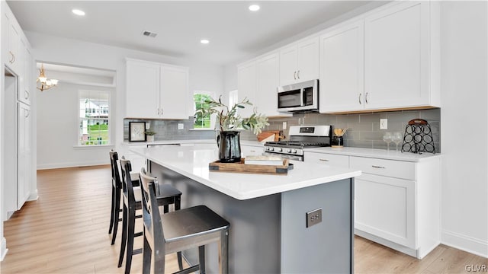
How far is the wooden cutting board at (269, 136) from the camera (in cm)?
445.7
